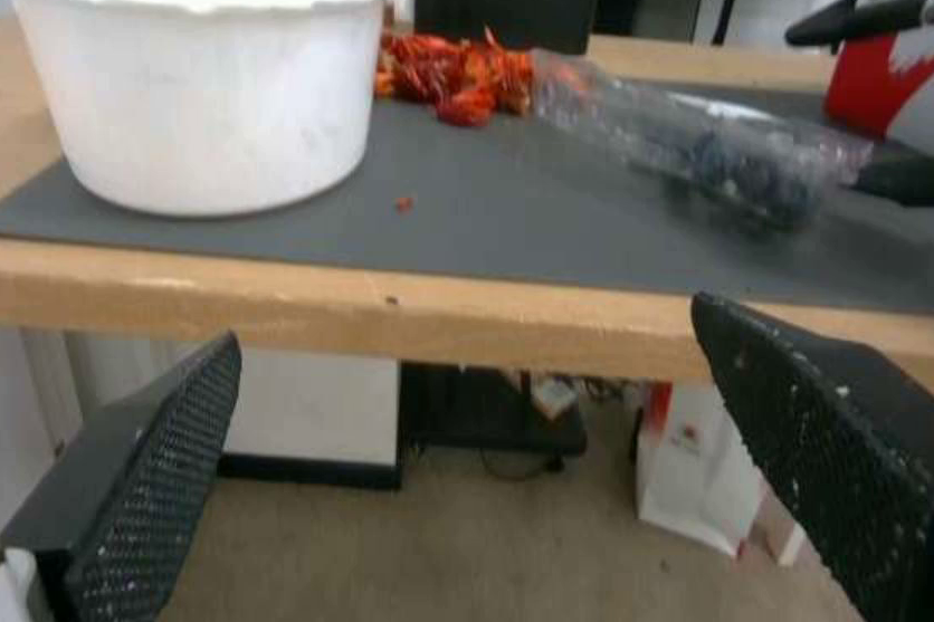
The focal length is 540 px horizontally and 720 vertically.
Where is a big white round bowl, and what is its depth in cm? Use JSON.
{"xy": [207, 67], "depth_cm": 25.6}
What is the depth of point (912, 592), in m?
0.068
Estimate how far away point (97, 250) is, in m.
0.271
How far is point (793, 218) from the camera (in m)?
0.312
